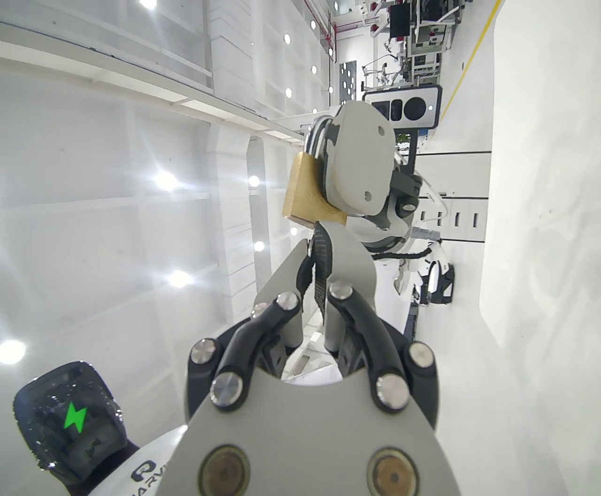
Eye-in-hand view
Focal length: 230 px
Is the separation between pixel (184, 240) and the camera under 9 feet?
no
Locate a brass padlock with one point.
(304, 187)
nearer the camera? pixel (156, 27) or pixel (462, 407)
Pixel (462, 407) is the nearer one.
